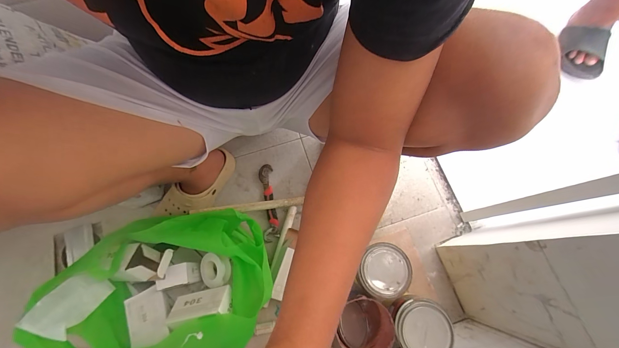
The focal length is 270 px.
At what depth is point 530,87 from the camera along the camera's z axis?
0.23 meters

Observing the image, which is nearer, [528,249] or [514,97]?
[514,97]

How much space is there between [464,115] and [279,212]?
498 millimetres

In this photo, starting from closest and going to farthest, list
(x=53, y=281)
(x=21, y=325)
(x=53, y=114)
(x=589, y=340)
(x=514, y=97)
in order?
(x=514, y=97), (x=53, y=114), (x=589, y=340), (x=21, y=325), (x=53, y=281)

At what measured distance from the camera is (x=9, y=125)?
260 mm

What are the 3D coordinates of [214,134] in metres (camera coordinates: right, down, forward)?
(-0.164, -0.069, 0.461)

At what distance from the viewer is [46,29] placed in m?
0.43

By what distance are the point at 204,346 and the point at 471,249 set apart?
20.39 inches

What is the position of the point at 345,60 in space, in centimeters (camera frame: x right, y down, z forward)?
(3.7, -11.5, 26.8)

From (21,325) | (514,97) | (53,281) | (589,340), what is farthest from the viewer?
(53,281)

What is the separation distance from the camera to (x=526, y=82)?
0.23 meters

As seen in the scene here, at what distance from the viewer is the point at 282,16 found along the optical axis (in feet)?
0.86

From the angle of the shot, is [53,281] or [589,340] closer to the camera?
[589,340]

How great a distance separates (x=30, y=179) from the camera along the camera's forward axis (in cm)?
26.6

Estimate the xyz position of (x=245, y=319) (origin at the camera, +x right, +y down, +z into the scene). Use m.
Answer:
(-0.111, 0.250, 0.458)

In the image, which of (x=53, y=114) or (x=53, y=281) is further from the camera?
(x=53, y=281)

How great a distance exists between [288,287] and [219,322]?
0.28 meters

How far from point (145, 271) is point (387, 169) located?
46.1 centimetres

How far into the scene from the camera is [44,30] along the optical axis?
42.7 centimetres

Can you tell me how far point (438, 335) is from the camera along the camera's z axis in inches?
18.84

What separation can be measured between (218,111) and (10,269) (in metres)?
0.70

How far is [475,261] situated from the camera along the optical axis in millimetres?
521
